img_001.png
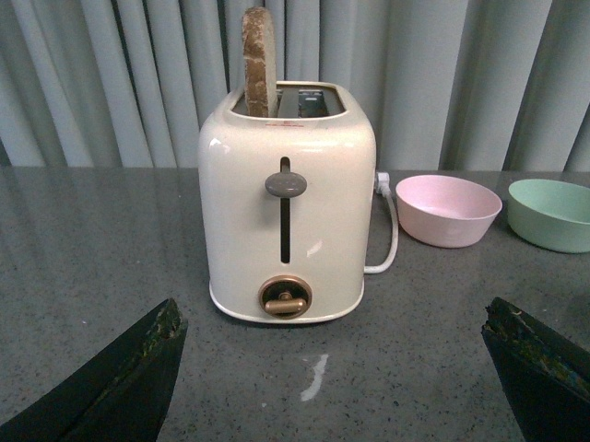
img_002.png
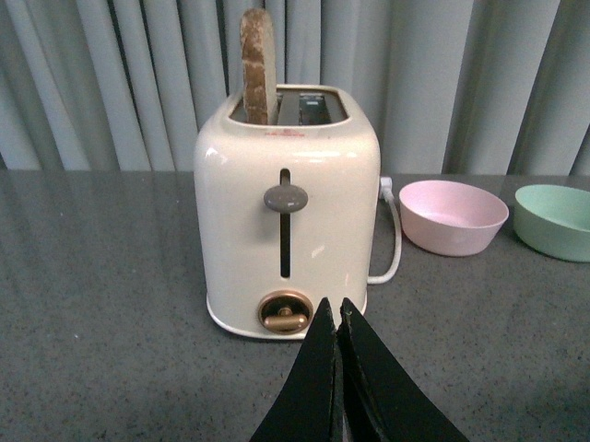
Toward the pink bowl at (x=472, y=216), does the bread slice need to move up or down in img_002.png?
down
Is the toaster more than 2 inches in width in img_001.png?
Yep
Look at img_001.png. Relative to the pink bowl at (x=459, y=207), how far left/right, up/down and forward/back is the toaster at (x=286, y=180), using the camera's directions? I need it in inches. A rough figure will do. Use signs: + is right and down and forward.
[-8, 0, -10]
